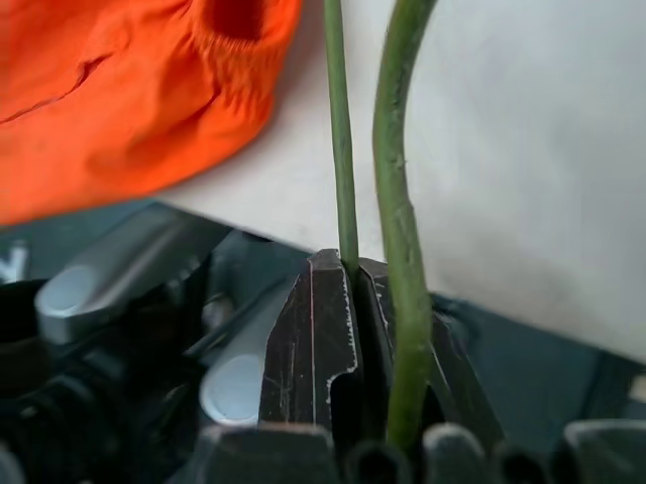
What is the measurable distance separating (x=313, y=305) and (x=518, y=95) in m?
0.123

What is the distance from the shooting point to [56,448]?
28.7 cm

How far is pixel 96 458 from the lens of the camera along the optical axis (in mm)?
306

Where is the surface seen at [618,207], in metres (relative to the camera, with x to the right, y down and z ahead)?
(0.101, -0.012, 0.133)

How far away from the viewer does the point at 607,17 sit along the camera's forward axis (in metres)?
0.132

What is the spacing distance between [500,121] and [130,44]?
157mm

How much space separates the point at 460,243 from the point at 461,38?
0.077 metres

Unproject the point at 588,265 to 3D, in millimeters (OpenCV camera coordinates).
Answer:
(94, 8, 138)

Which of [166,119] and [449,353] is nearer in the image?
[449,353]

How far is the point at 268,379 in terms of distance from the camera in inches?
2.42

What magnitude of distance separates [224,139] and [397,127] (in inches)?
4.99

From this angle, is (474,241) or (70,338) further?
(70,338)

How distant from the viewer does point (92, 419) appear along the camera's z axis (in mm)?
311

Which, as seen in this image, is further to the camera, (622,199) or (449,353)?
(622,199)

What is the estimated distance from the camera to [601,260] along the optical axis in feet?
0.447

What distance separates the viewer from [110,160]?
7.40 inches

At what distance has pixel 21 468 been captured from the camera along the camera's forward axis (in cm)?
25.9

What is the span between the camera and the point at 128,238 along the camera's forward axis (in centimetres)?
44.9

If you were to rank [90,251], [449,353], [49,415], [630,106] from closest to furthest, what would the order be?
[449,353], [630,106], [49,415], [90,251]

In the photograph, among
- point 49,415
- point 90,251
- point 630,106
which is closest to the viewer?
point 630,106

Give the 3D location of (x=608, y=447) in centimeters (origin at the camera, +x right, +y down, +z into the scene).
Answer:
(3.6, 2.5, 4.8)

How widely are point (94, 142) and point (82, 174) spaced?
0.020m
